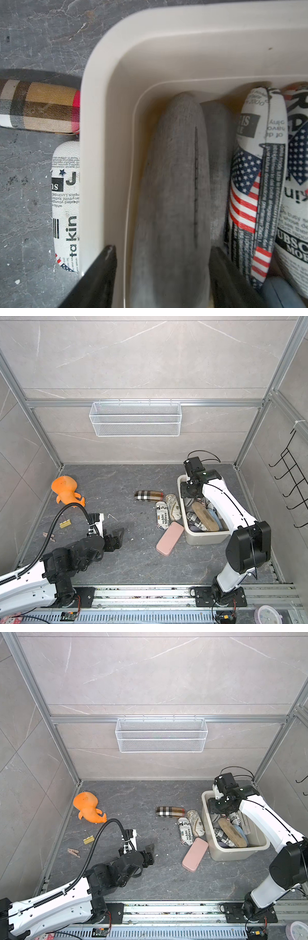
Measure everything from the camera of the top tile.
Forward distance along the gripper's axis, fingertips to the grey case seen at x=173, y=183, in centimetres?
Approx. 3.4 centimetres.

